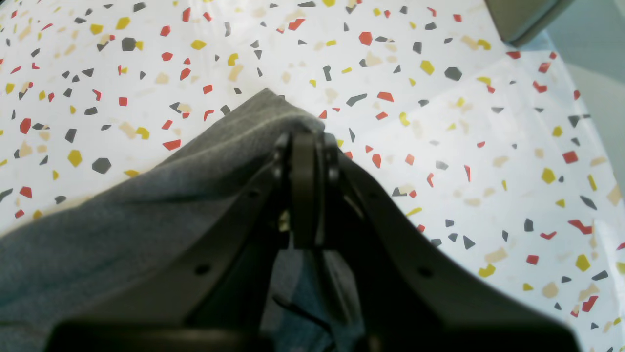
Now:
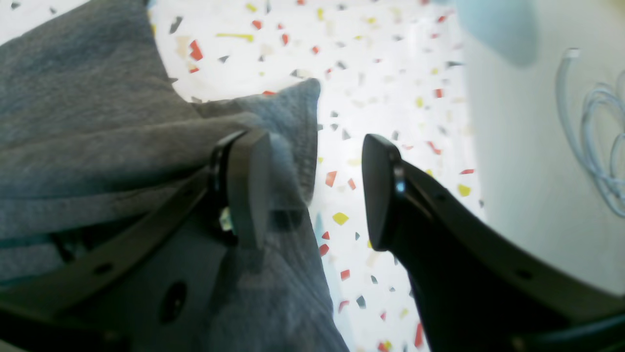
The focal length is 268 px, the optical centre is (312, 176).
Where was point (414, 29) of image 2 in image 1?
[519, 86]
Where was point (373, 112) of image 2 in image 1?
[493, 206]
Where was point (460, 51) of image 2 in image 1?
[586, 89]
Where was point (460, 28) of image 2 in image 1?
[578, 59]
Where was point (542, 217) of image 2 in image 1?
out of view
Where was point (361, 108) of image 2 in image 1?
[478, 207]
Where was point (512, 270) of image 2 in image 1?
on the gripper
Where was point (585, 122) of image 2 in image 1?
out of view
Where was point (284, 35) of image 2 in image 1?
[376, 155]
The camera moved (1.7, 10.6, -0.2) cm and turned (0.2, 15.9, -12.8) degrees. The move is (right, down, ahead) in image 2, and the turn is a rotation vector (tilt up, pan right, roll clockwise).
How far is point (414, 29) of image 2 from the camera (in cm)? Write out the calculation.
Same point in image 1: (519, 86)
Lens distortion: small
Without the rotation = (519, 86) rotated by (-0.2, -15.9, 12.8) degrees = (431, 134)
Parallax in y = 134 - 29 = 105 px
Pixels from centre = 134 - 176 = -42 px
Depth = (focal length * move down - pixels from centre * move ahead) / parallax = (268 * 10.6 - (-42) * (-0.2)) / 105 = (2840.8 - 8.4) / 105 = 2832.4 / 105 = 27.0 cm
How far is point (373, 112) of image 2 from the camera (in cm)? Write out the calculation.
Same point in image 1: (493, 206)
Lens distortion: small
Without the rotation = (493, 206) rotated by (-0.2, -15.9, 12.8) degrees = (391, 230)
Parallax in y = 230 - 112 = 118 px
Pixels from centre = 230 - 176 = 54 px
Depth = (focal length * move down - pixels from centre * move ahead) / parallax = (268 * 10.6 - 54 * (-0.2)) / 118 = (2840.8 - (-10.8)) / 118 = 2851.6 / 118 = 24.2 cm
